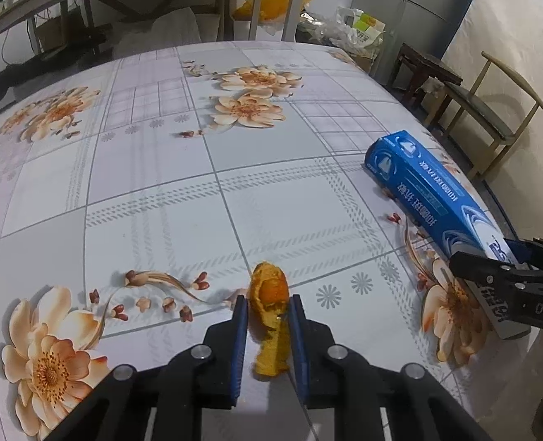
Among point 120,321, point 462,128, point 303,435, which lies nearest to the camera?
point 303,435

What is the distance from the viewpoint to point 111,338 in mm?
103

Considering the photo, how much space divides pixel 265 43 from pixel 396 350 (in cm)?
49.4

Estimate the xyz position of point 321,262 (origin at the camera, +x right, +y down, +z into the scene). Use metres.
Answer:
(0.030, 0.025, 0.147)

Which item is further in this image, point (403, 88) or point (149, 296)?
point (403, 88)

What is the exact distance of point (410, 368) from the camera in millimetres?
60

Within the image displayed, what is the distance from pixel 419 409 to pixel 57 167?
0.930 ft

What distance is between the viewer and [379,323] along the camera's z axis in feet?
0.424

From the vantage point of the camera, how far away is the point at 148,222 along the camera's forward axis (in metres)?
0.147

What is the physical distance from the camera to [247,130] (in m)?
0.214

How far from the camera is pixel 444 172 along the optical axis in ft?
0.573

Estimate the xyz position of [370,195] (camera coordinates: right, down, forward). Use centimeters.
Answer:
(7.8, -2.0, 18.8)

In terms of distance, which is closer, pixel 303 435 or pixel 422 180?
pixel 303 435

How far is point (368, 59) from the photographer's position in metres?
1.147

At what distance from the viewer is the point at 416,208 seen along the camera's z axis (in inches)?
6.99

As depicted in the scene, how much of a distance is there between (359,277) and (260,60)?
1.105 ft

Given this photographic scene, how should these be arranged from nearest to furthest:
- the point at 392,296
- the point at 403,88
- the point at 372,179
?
1. the point at 392,296
2. the point at 372,179
3. the point at 403,88

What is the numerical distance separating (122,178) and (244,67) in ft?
0.795

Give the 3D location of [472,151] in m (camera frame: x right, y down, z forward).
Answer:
(1.245, -0.463, 1.170)

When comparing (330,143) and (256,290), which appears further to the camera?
(330,143)

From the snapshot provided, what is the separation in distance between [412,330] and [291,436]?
0.094 m

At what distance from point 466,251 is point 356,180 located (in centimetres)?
10.3

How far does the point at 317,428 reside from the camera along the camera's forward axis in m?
0.092
